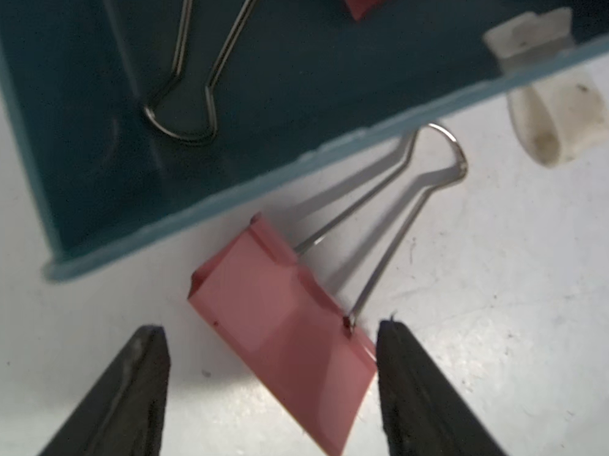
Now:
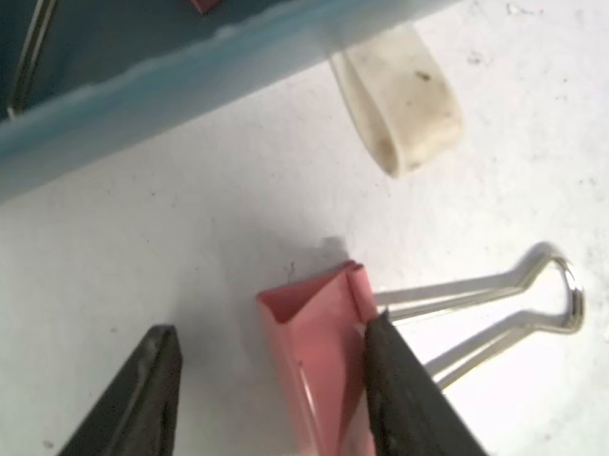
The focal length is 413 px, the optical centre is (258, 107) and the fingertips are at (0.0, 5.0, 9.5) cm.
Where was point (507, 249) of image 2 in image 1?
[593, 241]
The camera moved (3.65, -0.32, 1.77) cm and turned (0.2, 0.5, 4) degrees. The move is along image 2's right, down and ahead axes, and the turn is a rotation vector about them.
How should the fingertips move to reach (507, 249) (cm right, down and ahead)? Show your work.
Match in image 1: (593, 241)
Lens distortion: small
With the camera's turn undone = (593, 241) rotated by (-0.2, -0.5, -4) degrees = (596, 218)
Parallax in x = 596 - 507 = 89 px
Pixels from centre = 596 - 258 = 338 px
Depth = (focal length × move right - pixels from centre × move ahead) / parallax = (413 × 3.65 - 338 × 1.77) / 89 = (1507.45 - 598.26) / 89 = 909.19 / 89 = 10.2 cm
Right of the camera ≈ 6.1 cm
Down from the camera ≈ 3.3 cm
Offset = (right, down, depth) - fingertips = (6.1, 3.3, 10.2) - (0.0, 5.0, 9.5) = (6.1, -1.7, 0.7) cm
Between the fingers? no
